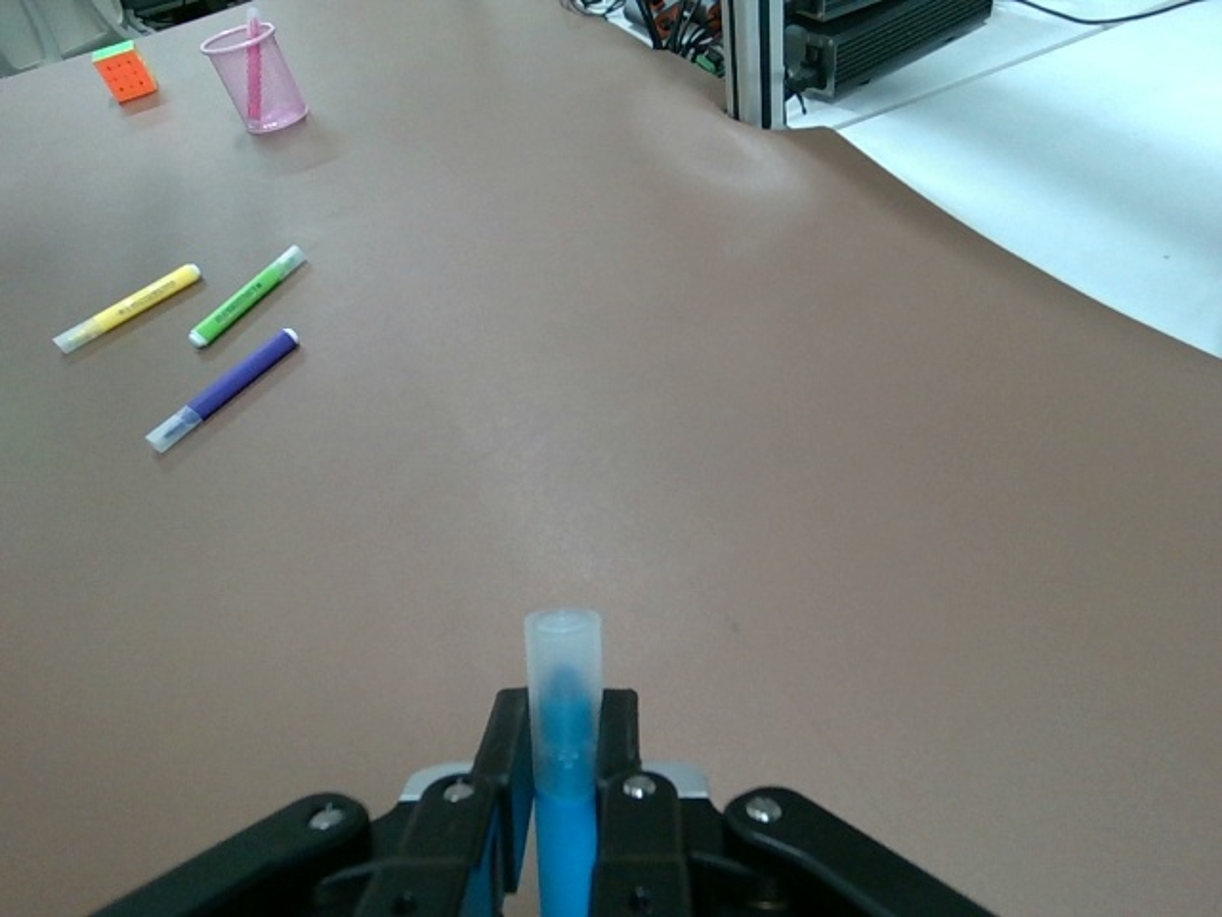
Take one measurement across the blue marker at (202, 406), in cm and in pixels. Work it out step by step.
Actual span ≈ 12.9 cm
Edge pixels: (152, 446), (294, 333)
Span in pixels = √((294 - 152)² + (446 - 333)²) = 181 px
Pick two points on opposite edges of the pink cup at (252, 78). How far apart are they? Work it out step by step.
Actual span ≈ 7.8 cm
Edge pixels: (228, 89), (288, 64)
Span in pixels = √((288 - 228)² + (89 - 64)²) = 65 px
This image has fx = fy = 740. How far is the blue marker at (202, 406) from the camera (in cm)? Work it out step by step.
Depth = focal length × actual span / span in pixels = 740 × 12.9 / 181 = 52.7 cm
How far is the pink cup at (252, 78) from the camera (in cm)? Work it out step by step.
Depth = focal length × actual span / span in pixels = 740 × 7.8 / 65 = 88.8 cm
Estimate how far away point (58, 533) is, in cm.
47.7
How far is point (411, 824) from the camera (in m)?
0.11
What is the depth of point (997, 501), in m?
0.37
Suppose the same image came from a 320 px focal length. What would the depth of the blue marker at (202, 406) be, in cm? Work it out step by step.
Depth = focal length × actual span / span in pixels = 320 × 12.9 / 181 = 22.8 cm
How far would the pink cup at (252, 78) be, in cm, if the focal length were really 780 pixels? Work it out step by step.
Depth = focal length × actual span / span in pixels = 780 × 7.8 / 65 = 93.6 cm
